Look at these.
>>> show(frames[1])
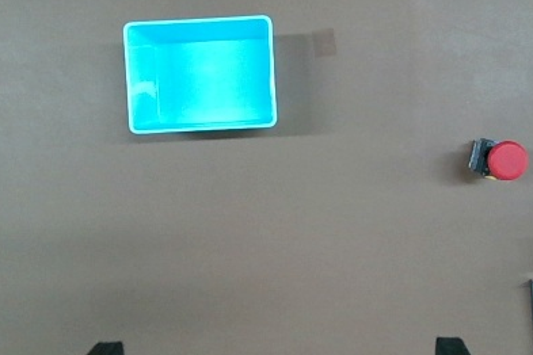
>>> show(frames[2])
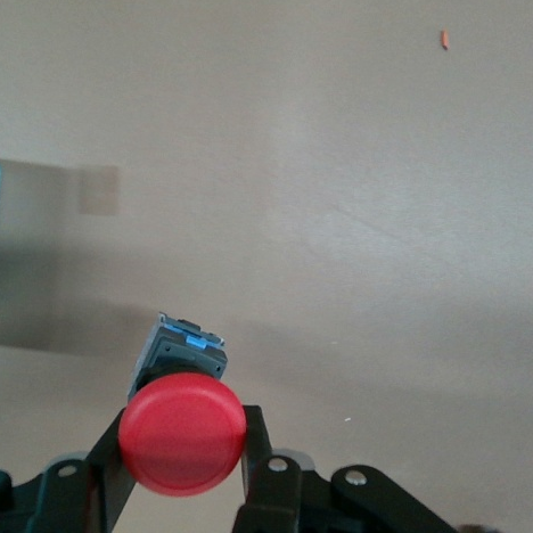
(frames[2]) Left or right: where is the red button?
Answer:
Left
